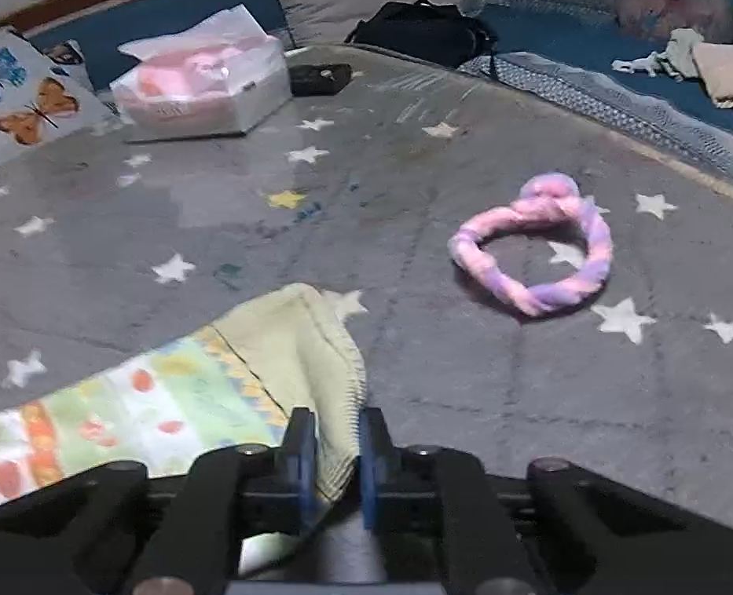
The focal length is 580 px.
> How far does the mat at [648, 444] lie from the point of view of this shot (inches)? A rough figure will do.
It's roughly 6 inches from the lens.
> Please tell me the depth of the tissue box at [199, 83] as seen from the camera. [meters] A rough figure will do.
I'd say 0.40 meters.
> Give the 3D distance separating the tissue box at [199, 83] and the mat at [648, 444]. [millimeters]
It's about 379 millimeters.
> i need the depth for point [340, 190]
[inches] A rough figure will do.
The camera is 13 inches from point [340, 190].
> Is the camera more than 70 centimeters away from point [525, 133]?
Nope
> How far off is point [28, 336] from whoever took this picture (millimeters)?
The depth is 252 millimeters.
